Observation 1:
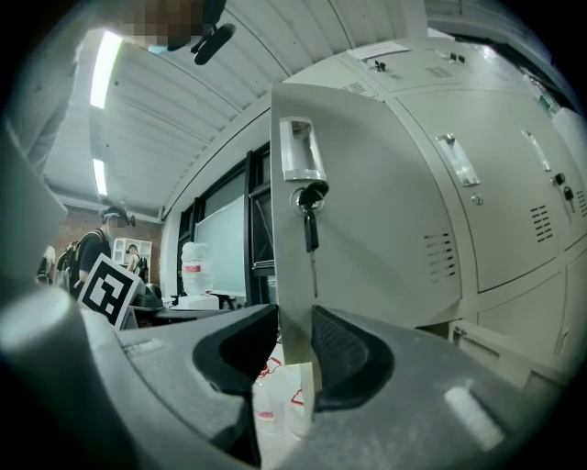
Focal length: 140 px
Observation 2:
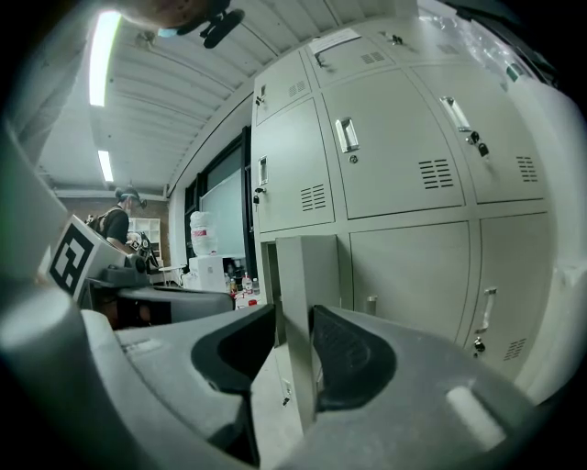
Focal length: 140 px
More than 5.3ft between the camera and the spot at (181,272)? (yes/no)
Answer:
yes
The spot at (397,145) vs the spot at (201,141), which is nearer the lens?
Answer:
the spot at (397,145)
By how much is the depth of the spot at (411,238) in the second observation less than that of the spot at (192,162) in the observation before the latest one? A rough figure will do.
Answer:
6ft
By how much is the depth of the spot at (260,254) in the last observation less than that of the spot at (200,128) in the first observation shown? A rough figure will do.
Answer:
3ft
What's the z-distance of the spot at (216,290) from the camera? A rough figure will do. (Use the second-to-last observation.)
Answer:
6ft
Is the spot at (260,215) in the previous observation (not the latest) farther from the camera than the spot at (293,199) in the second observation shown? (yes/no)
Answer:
yes
